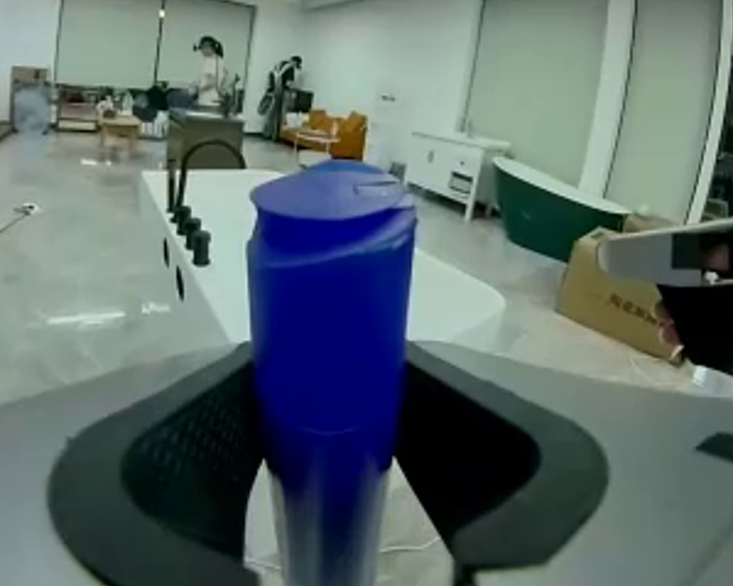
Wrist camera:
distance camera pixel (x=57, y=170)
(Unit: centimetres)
approximately 274.6 centimetres
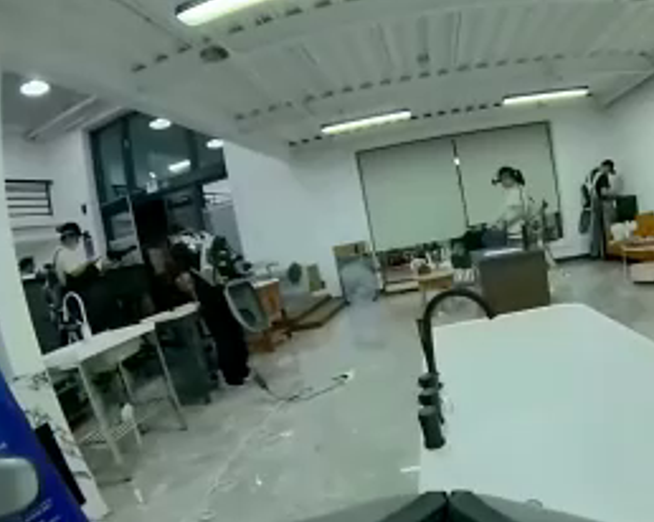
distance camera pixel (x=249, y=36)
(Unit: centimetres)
approximately 307.4 centimetres
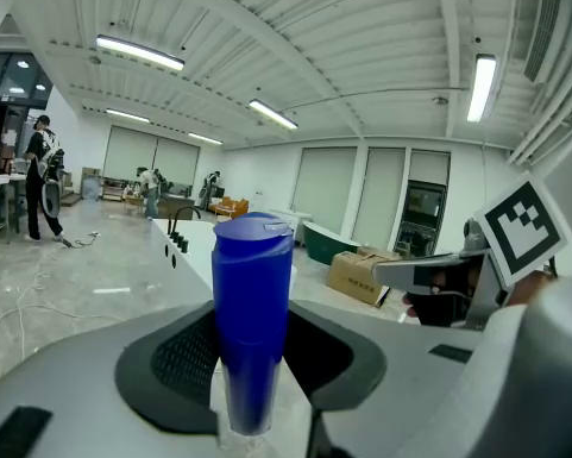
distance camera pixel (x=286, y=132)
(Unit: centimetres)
approximately 434.4 centimetres
